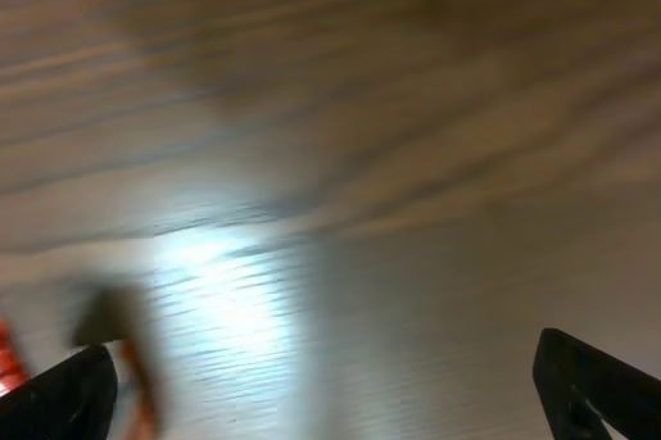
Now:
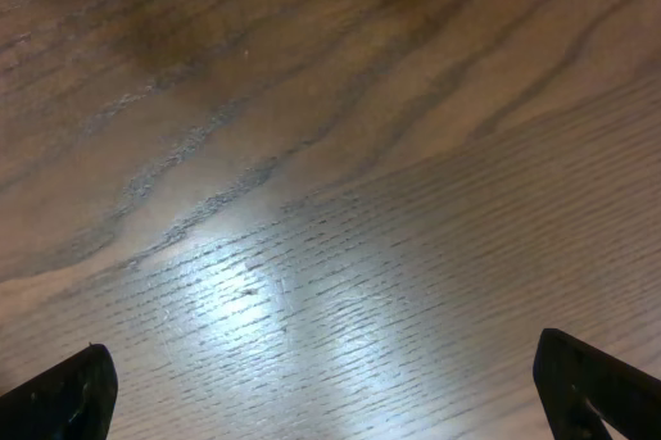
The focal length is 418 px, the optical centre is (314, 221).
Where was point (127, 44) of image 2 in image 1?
[404, 18]
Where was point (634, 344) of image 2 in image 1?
out of view
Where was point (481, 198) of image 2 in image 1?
[651, 226]
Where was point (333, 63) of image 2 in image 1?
[575, 76]
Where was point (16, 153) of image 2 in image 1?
[257, 101]
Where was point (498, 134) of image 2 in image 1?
out of view
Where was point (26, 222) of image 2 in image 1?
[238, 171]
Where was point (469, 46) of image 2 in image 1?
out of view
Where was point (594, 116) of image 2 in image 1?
out of view
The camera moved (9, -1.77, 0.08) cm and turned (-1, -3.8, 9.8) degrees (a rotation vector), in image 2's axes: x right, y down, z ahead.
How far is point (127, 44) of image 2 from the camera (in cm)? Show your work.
In image 1: (404, 18)
Lens distortion: small
With the camera's turn undone = (404, 18) rotated by (1, 3.8, -9.8) degrees = (397, -9)
Shift in x = 397 - 127 = 270 px
Pixels from centre = 397 - 314 = 83 px
Depth = (focal length · move right - pixels from centre · move ahead) / shift = (418 · 9 - 83 · 0.08) / 270 = (3762 - 6.64) / 270 = 3755.36 / 270 = 13.9 cm
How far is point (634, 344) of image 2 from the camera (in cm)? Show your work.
In image 1: out of view, so can't triangulate
Estimated depth ≈ 21.2 cm
